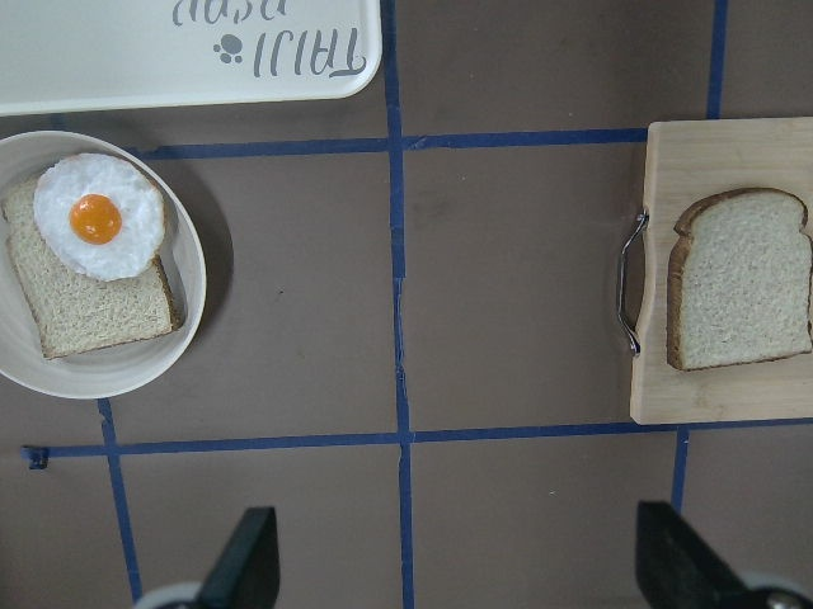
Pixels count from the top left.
In this picture, the fried egg is positioned, with respect to the bread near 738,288, to the left.
Keeping the gripper fixed, to line up with it the plate near 111,371 would have to be pushed in this view to the right.
The vertical direction in the image that takes the gripper away from the fried egg is down.
In this shot, the vertical image direction of the fried egg with respect to the plate near 111,371 is up.
